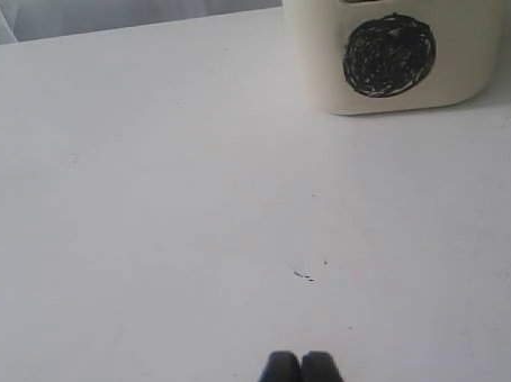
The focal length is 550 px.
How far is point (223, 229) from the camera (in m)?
0.367
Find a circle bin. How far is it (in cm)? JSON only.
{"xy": [390, 56], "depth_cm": 38.9}
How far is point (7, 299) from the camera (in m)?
0.347
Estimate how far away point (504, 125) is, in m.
0.407
